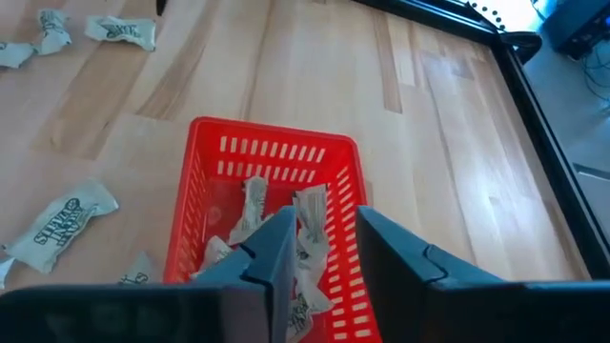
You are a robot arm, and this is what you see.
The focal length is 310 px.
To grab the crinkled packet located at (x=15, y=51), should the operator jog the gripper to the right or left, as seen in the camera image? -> left
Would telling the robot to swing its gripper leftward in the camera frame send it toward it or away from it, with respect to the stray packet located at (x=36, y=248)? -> toward it
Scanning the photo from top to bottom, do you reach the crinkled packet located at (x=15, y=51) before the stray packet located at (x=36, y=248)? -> yes
